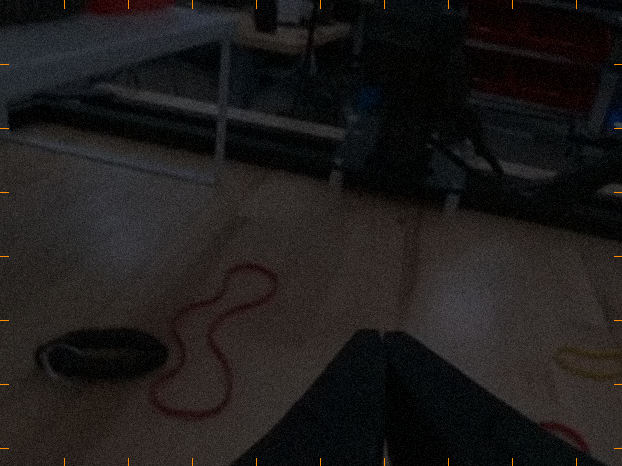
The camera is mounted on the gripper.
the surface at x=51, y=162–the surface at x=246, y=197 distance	173 mm
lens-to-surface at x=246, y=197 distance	507 mm
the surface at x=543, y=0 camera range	3601 mm
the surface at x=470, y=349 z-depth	347 mm
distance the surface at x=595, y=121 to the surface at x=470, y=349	3706 mm
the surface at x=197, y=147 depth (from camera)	591 mm
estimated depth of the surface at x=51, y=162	525 mm
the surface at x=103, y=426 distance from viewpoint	258 mm
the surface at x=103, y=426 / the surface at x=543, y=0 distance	3942 mm
